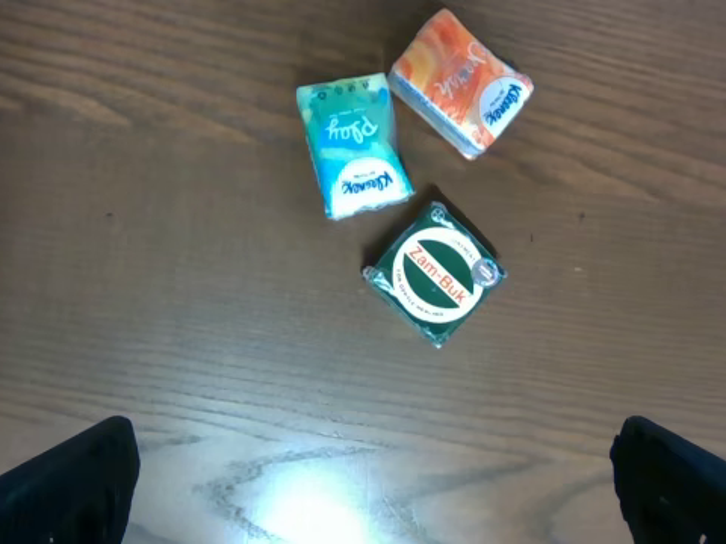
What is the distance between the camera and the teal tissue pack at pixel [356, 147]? approx. 274 millimetres
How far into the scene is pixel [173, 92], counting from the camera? approx. 297 millimetres
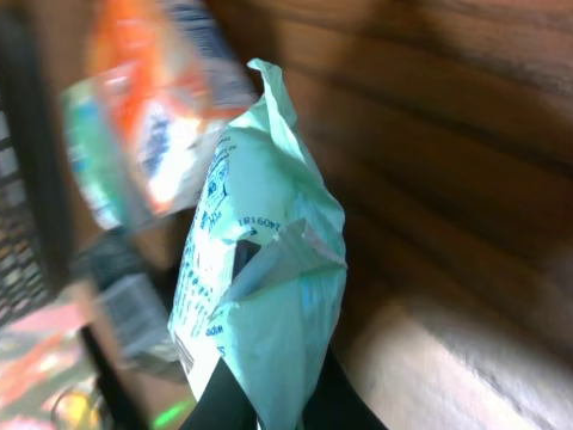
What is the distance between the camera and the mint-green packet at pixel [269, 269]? approx. 73 millimetres
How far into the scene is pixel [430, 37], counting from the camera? approx. 76 millimetres
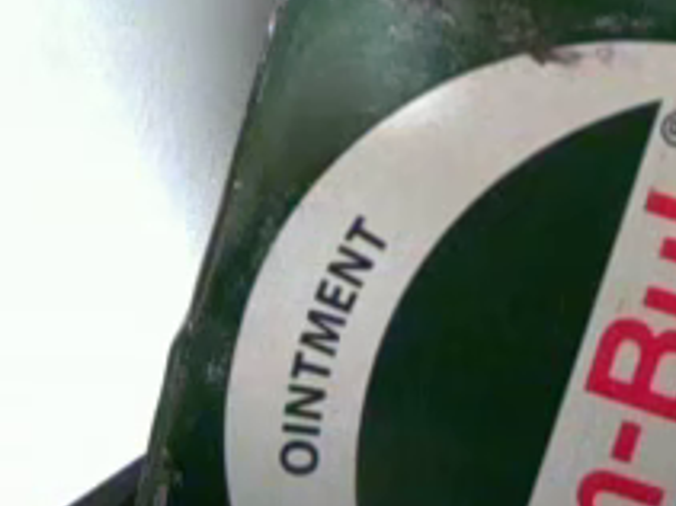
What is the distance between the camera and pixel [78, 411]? approx. 150 millimetres
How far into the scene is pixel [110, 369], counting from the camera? approx. 148 millimetres
